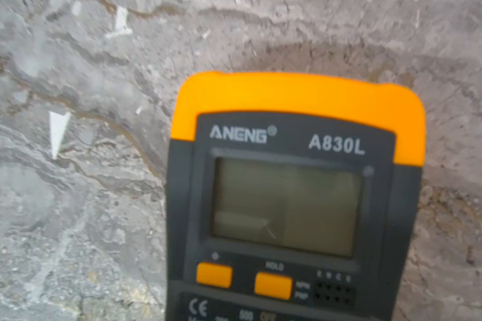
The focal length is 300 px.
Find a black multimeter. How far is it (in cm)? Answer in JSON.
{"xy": [293, 177], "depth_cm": 8.3}
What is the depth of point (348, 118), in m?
0.08
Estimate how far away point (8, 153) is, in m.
0.13
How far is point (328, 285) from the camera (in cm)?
8.3
